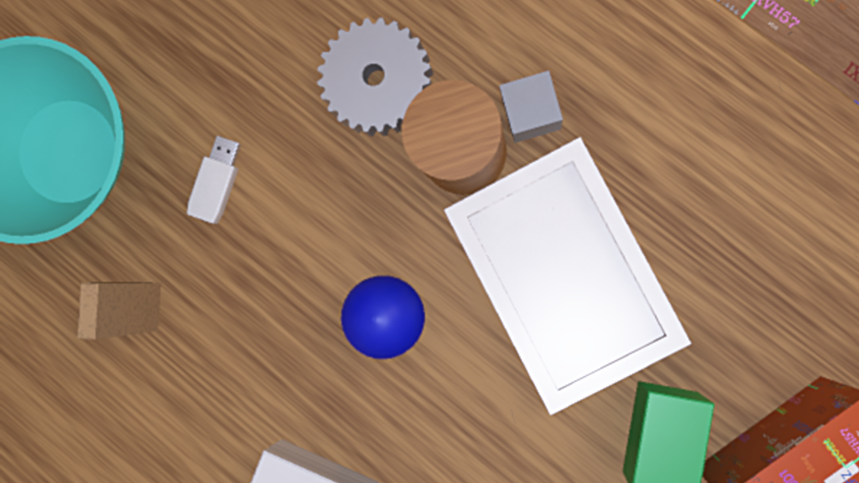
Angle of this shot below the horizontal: 82 deg
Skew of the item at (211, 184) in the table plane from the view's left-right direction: 71 deg
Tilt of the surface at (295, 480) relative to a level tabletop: 0 deg
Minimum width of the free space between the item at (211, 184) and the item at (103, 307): 0.038 metres
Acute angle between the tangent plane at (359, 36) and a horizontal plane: 0 deg
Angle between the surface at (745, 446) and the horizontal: 90 deg
